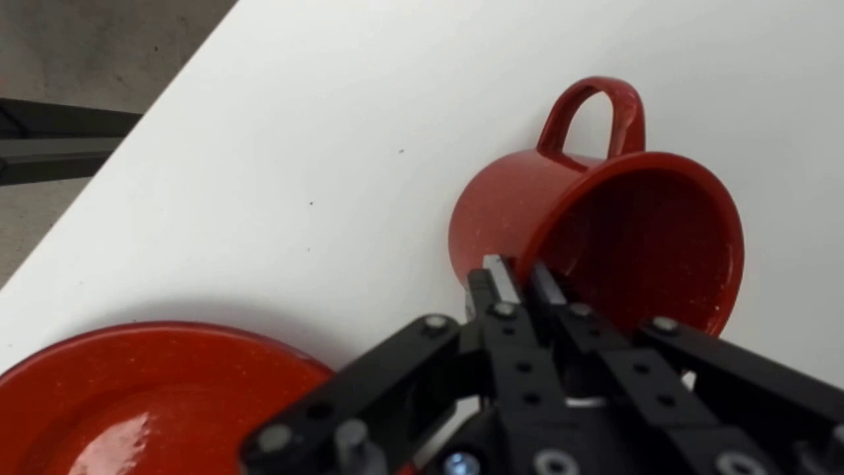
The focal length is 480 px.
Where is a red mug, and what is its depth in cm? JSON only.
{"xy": [633, 231], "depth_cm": 21.8}
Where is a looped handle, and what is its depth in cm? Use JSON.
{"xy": [630, 122], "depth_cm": 17.3}
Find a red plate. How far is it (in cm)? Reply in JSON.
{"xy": [198, 389], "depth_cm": 25.5}
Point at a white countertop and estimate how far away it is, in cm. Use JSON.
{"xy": [264, 218], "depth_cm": 25.3}
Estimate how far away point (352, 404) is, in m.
0.092
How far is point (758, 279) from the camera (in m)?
0.278
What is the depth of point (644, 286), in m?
0.211
